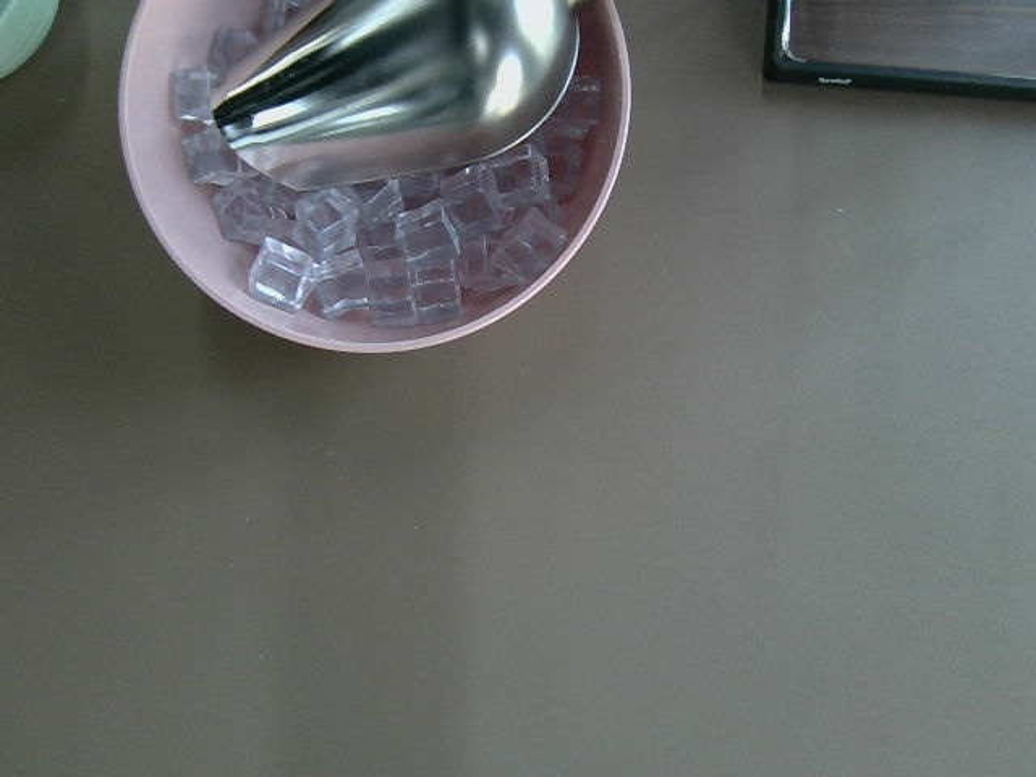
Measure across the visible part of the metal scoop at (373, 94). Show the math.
Physical size ≈ 15.0 cm
Edges: (214, 94), (562, 94)
Apparent size = 562 − 214 = 348 px
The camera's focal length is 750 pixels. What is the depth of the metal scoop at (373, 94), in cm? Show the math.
Depth = focal length × physical size / apparent size = 750 × 15.0 / 348 = 32.3 cm
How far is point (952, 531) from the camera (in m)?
0.39
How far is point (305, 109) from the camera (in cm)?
31.5
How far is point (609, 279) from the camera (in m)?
0.39
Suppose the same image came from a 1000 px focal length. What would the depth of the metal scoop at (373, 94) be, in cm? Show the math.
Depth = focal length × physical size / apparent size = 1000 × 15.0 / 348 = 43.1 cm
